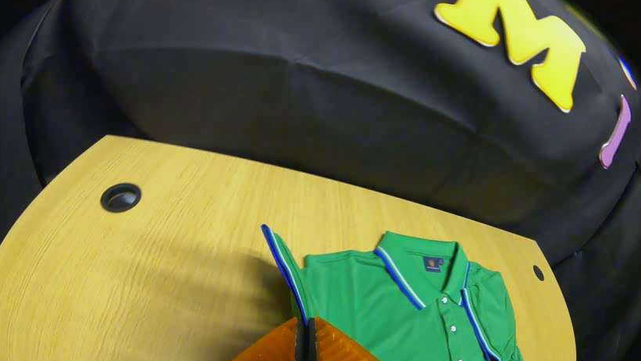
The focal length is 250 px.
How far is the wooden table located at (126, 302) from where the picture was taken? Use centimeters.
around 13.3 cm

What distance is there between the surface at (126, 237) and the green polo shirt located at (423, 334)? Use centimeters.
around 32.8 cm

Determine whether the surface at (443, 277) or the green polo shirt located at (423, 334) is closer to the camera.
the green polo shirt located at (423, 334)

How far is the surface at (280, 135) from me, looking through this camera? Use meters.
around 0.355 m

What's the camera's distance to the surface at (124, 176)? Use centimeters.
around 25.4 cm

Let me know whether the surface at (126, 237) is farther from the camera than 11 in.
no

